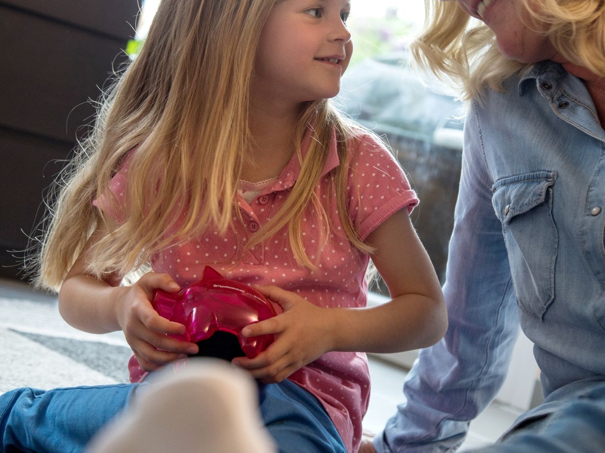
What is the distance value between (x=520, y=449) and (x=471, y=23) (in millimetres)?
795

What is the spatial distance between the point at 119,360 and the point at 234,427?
1175mm

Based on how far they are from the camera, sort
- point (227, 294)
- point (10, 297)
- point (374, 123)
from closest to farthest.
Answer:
point (227, 294) < point (10, 297) < point (374, 123)

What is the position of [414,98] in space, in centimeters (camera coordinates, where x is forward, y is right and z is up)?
(231, 31, 36)

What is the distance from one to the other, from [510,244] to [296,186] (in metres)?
0.28

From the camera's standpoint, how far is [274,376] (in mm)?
899

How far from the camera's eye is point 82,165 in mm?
1290

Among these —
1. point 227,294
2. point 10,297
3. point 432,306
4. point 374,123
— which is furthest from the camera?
point 374,123

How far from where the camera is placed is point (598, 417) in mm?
500

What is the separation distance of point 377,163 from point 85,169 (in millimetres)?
404

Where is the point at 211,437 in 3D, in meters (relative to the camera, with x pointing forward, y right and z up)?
(0.43, -0.05, -0.10)

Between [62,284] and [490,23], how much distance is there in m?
0.66

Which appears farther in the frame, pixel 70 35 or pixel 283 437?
pixel 70 35

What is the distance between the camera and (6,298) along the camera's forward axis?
72.4 inches

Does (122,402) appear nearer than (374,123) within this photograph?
Yes

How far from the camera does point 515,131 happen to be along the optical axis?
102 centimetres

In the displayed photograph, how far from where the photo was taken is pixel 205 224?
3.49 ft

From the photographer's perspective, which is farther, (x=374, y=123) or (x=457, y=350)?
(x=374, y=123)

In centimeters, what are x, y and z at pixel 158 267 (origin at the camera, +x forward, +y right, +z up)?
(112, -19, -5)

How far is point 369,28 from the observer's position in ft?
7.99

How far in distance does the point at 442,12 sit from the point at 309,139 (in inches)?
9.9

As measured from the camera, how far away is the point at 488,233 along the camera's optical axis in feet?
3.74

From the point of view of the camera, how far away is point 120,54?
2.02 m
